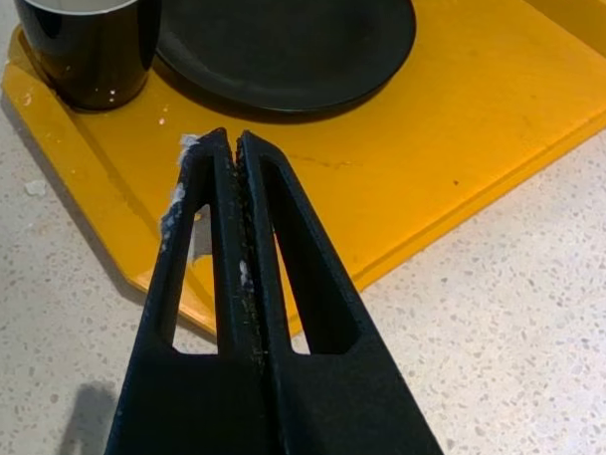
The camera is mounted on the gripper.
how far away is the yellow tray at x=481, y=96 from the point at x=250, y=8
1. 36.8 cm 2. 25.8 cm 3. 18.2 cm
3.
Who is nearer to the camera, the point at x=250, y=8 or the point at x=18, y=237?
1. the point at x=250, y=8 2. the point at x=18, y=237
2.
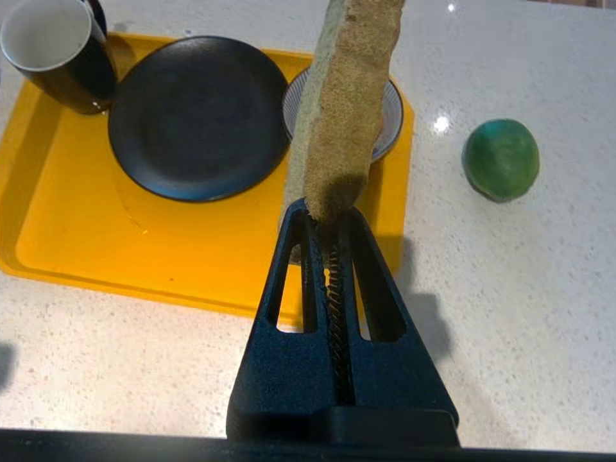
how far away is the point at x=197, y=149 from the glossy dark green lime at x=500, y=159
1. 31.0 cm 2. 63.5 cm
1.
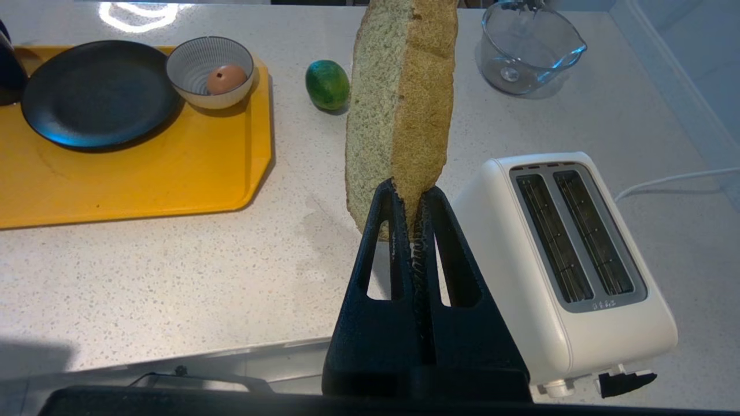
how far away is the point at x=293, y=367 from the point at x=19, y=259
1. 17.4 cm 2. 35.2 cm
2.
